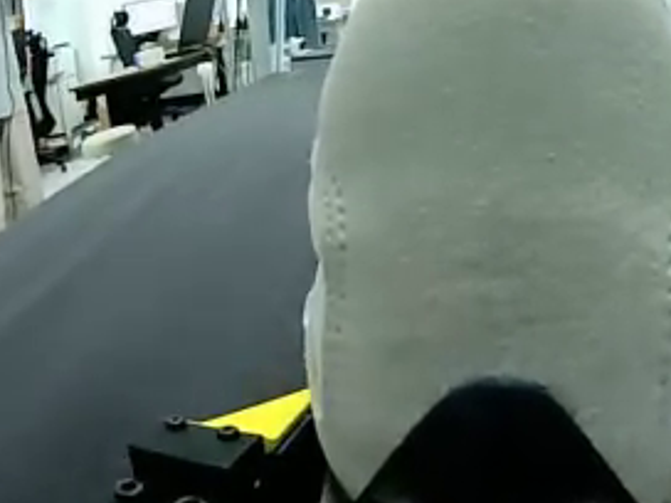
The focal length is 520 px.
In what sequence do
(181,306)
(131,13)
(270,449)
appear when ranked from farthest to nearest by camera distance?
(131,13) > (181,306) > (270,449)

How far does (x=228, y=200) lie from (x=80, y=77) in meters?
6.008

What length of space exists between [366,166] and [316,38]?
3.838m

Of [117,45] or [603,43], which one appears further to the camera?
[117,45]

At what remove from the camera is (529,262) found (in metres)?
0.065

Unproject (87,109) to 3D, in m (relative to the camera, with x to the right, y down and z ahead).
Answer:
(-2.712, -1.349, 4.891)

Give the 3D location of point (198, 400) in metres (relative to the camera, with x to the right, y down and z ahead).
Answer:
(-0.051, 0.052, 0.176)

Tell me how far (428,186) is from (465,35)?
0.022 m

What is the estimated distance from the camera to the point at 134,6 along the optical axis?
4797mm

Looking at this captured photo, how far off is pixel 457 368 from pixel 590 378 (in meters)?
0.019

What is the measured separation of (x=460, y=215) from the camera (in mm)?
68

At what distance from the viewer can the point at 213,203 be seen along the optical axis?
350 mm

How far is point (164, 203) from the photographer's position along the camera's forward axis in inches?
14.36

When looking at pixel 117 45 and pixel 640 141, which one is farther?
pixel 117 45

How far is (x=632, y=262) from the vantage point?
60 millimetres

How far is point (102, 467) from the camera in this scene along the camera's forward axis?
15.0 centimetres

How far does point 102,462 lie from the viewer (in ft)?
0.501

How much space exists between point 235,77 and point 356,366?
7.713 feet

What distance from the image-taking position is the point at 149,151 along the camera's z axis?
514 millimetres

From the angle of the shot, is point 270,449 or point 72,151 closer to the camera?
point 270,449

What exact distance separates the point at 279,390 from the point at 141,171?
33.7 cm

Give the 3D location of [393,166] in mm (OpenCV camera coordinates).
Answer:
(8, -12, 72)

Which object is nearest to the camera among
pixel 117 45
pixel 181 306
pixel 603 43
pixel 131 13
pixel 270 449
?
pixel 603 43
